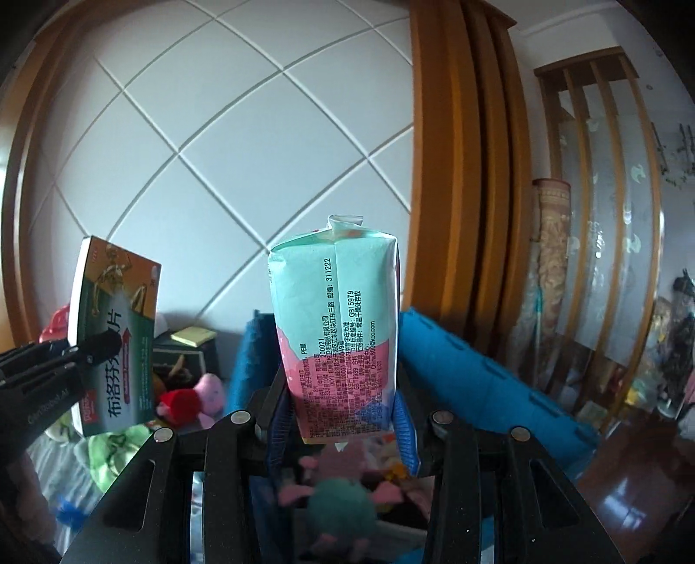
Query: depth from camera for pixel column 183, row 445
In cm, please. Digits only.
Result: 6.5
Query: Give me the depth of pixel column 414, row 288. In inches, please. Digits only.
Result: 30.6
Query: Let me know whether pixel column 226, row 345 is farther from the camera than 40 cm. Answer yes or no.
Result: Yes
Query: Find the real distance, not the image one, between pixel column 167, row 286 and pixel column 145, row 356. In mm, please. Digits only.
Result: 662
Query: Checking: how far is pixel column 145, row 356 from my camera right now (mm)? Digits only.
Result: 164
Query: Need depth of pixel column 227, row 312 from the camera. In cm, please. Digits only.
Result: 76.5
